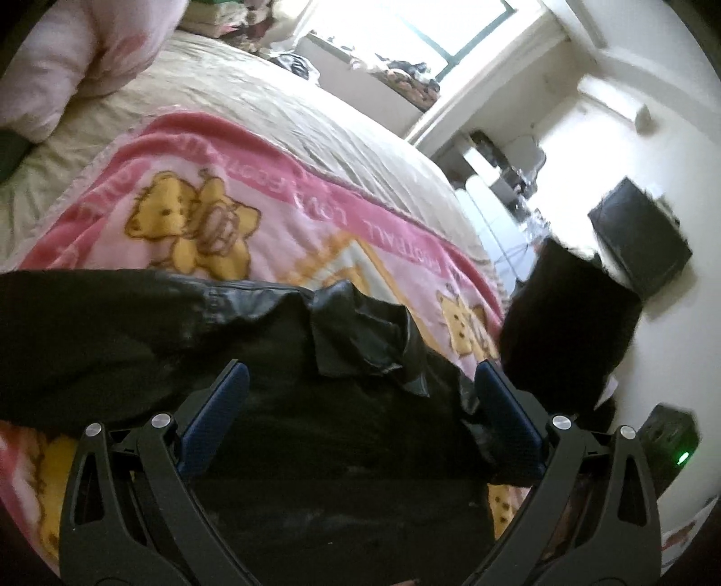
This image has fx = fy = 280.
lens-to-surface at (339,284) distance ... 37.9 centimetres
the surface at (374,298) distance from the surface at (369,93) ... 251.0 centimetres
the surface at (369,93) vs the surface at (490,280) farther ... the surface at (369,93)
